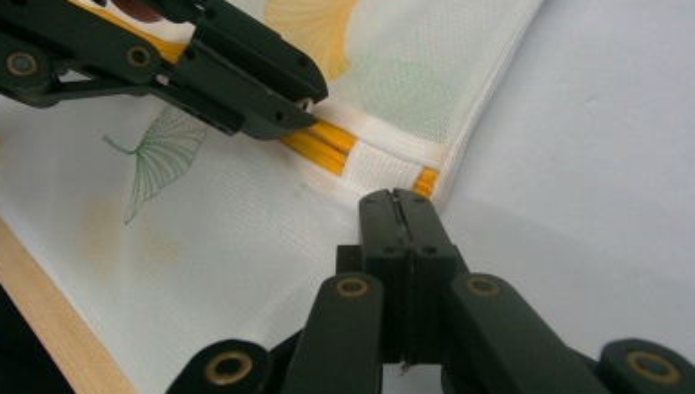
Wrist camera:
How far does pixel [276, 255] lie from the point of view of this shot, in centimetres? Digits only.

12.4

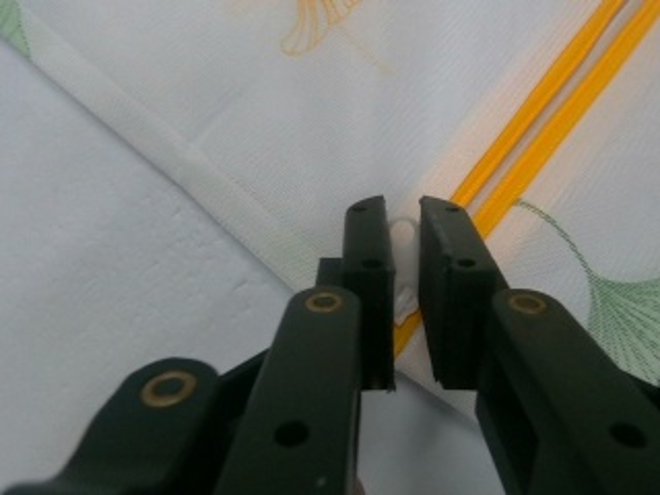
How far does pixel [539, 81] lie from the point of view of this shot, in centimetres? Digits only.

12.2

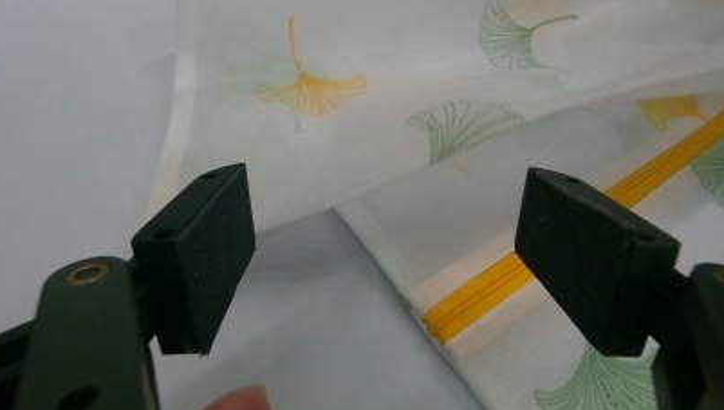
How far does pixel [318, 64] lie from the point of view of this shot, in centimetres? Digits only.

22.0

